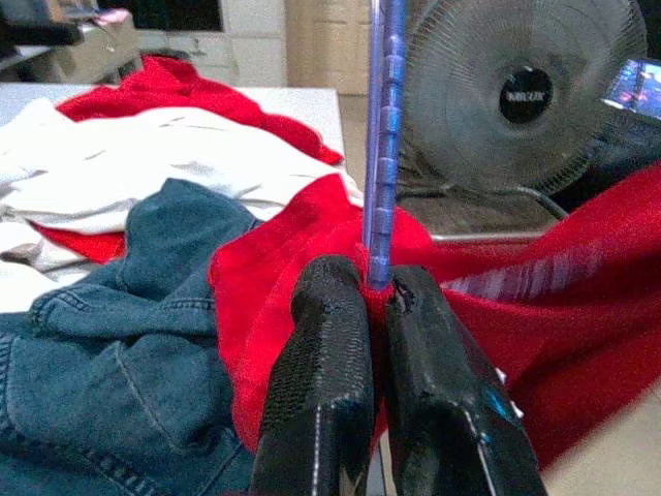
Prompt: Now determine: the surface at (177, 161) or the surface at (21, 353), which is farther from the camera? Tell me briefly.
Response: the surface at (177, 161)

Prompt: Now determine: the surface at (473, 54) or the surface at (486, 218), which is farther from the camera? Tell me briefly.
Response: the surface at (486, 218)

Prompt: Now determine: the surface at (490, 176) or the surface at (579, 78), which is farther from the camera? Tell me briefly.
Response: the surface at (490, 176)

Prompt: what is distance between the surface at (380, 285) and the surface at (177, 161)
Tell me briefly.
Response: roughly 14.3 inches

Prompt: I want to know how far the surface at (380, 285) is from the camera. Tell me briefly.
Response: Close to 3.3 inches.

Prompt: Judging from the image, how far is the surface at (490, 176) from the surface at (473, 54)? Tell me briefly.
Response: Straight line: 10.9 inches.

